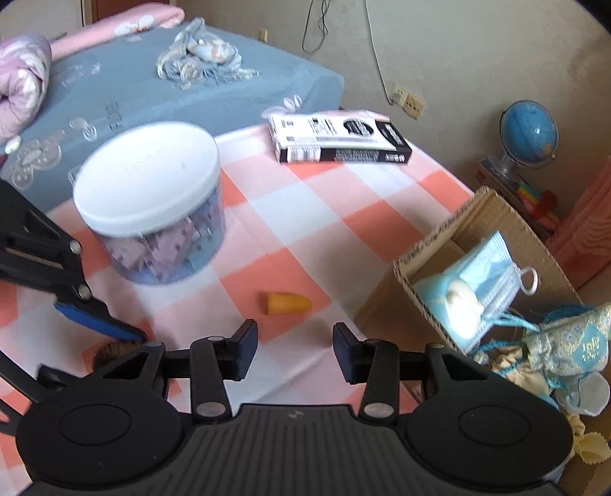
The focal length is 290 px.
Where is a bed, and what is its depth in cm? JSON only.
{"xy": [153, 88], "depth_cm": 52.2}
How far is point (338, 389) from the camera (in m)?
0.157
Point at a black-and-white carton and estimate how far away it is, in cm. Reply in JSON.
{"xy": [340, 143], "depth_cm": 27.0}
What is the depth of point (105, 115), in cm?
45.2
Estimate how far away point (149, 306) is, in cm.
17.3
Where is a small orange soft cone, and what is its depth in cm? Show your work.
Pixel: (286, 303)
Edge pixels: (267, 304), (310, 302)
Size in pixels = √((310 − 267)² + (304 − 302)²) = 43 px
Physical size ≈ 2.9 cm
Depth = focal length × physical size / size in pixels = 290 × 2.9 / 43 = 19.6 cm
